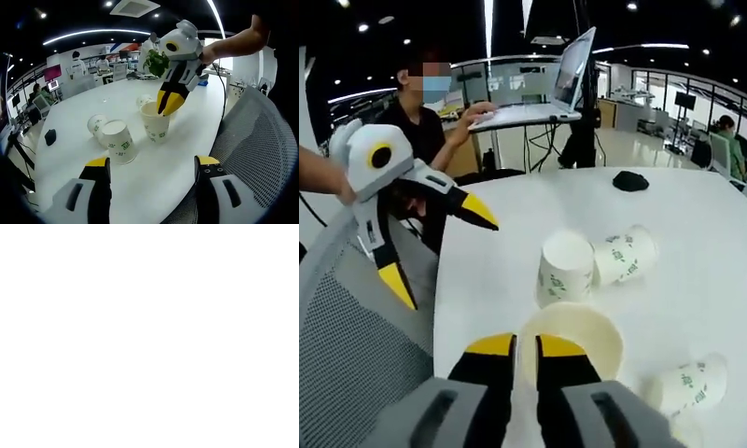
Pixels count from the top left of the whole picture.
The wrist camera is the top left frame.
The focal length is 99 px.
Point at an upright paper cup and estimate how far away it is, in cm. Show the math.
Location: (156, 125)
Opposite edges: (143, 123), (169, 116)
Size in pixels = sqrt((169 - 143)^2 + (123 - 116)^2) = 27 px
Real size ≈ 6.0 cm
Distance = focal length * real size / size in pixels = 99 * 6.0 / 27 = 22.0 cm
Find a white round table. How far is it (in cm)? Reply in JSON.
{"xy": [93, 103], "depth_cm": 55.8}
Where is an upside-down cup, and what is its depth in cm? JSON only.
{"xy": [120, 141], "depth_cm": 17.6}
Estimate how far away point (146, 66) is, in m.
0.920
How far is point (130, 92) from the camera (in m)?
0.675
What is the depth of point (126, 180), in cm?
16.0
